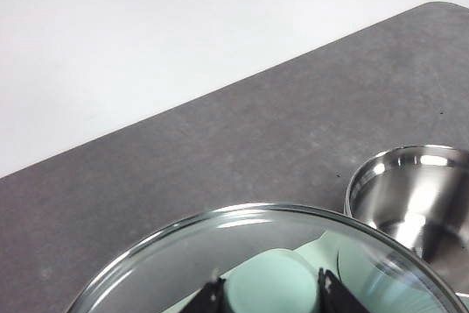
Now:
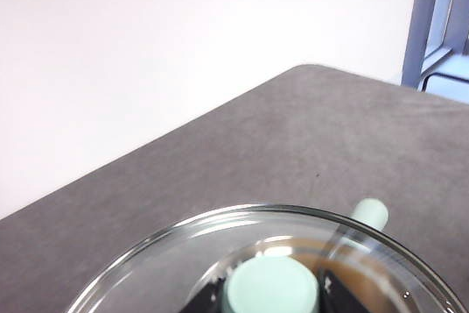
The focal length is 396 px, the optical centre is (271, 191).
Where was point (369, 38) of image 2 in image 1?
out of view
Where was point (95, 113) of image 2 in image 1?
[244, 28]
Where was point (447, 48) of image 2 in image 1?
out of view
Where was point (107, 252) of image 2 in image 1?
[248, 151]
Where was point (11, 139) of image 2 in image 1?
[179, 43]
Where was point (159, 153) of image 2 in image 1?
[290, 74]
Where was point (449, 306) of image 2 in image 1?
moved
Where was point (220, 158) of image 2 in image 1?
[346, 85]
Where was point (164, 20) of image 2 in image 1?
out of view
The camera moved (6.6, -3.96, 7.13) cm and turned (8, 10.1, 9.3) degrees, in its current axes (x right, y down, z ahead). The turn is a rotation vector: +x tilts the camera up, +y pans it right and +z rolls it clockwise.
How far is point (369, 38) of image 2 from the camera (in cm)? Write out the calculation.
In image 1: out of view, so can't triangulate
Depth ≈ 112.8 cm
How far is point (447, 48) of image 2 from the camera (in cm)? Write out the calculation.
In image 1: out of view, so can't triangulate
Depth ≈ 299.5 cm
